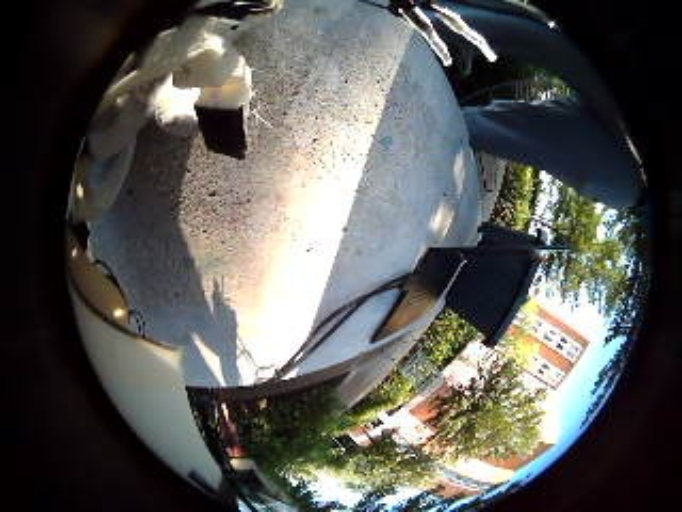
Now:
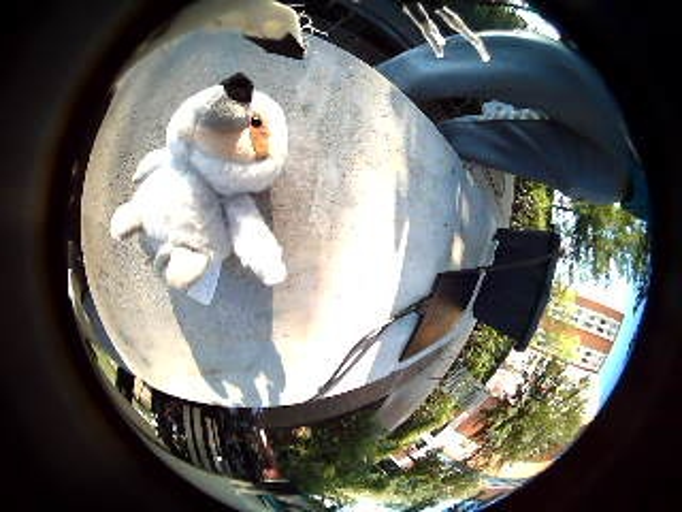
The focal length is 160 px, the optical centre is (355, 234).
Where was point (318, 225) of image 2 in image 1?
[297, 136]
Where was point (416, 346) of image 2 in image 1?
[390, 329]
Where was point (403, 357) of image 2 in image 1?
[375, 339]
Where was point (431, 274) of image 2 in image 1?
[421, 247]
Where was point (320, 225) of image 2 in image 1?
[300, 137]
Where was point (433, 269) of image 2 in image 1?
[424, 243]
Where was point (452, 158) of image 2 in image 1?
[462, 129]
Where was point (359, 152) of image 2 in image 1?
[369, 69]
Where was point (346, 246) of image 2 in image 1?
[330, 179]
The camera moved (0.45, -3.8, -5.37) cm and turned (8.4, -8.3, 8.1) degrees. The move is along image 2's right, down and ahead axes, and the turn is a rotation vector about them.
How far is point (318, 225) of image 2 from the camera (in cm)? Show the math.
In image 1: (297, 136)
Lens distortion: too large to triangulate
Estimated depth ≈ 16.5 cm
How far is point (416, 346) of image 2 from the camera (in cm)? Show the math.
In image 1: (390, 329)
Lens distortion: too large to triangulate
Estimated depth ≈ 33.4 cm
